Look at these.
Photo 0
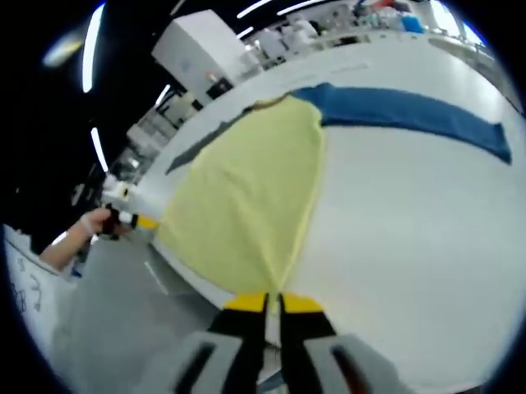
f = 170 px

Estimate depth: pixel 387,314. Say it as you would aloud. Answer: Three inches.
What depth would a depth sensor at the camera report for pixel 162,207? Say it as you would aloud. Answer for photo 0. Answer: Sixteen inches.
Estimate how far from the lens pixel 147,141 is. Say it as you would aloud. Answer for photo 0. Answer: One hundred sixty-eight inches.
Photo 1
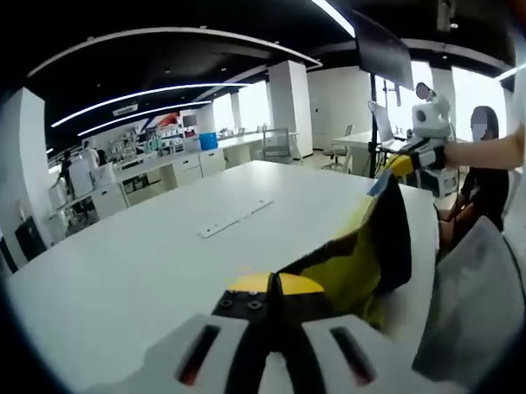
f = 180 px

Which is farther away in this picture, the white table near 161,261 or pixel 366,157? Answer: Pixel 366,157.
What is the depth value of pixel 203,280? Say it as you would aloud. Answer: Fourteen inches.
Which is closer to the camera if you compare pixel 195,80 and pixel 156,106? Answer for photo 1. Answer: Pixel 195,80.
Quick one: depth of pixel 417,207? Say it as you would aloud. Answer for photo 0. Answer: Four inches.
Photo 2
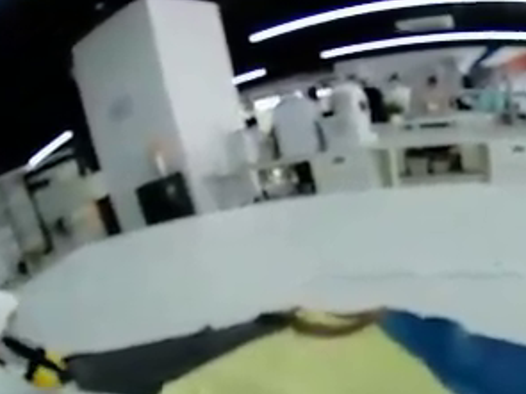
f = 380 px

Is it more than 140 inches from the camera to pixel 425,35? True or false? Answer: True.
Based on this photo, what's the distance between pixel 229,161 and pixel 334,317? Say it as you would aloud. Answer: One hundred two inches.
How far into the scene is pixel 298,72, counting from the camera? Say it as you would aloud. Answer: Two hundred fifty-eight inches.
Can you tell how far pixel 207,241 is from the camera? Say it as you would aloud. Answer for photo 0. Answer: Nine inches.
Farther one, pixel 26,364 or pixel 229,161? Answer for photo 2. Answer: Pixel 229,161.
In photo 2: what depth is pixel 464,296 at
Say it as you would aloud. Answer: Seventeen inches.
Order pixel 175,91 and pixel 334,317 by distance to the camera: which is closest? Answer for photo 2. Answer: Pixel 334,317.
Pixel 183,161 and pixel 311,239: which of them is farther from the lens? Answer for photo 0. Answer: Pixel 183,161.
